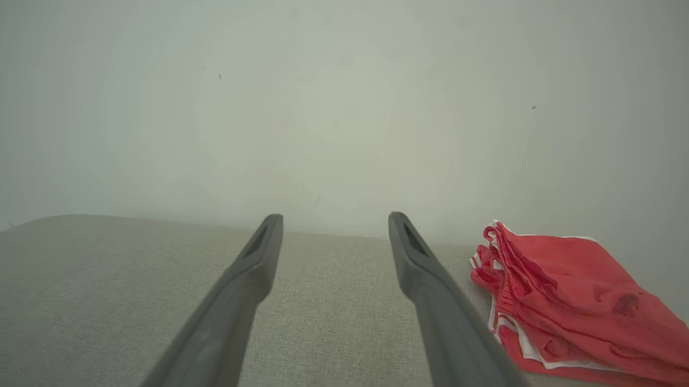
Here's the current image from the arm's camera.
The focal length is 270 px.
How far is the point at (x=616, y=334) from me, looking through this camera? Answer in centimeters. Roughly is fine. Tell me briefly.
=> 20 cm, roughly.
Estimate how far from the lens the point at (x=400, y=160) is. Answer in centimeters. Roughly is fine. Tell me briefly.
=> I'd say 53 cm.
So how far away from us is the point at (x=136, y=102) in this picture? Answer in centimeters. Roughly is fine. Tell me briefly.
=> About 57 cm.
